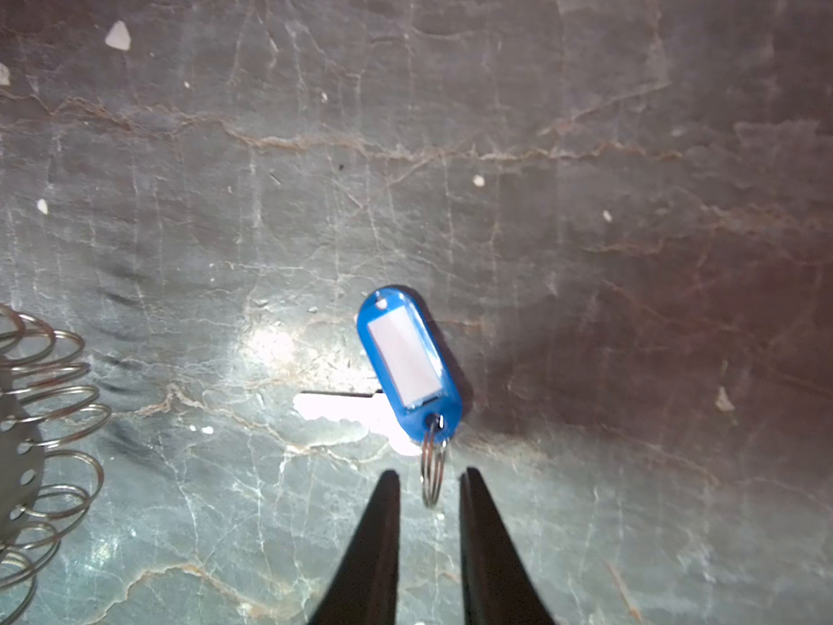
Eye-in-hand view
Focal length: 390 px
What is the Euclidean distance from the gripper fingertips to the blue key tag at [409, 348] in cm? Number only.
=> 4.1
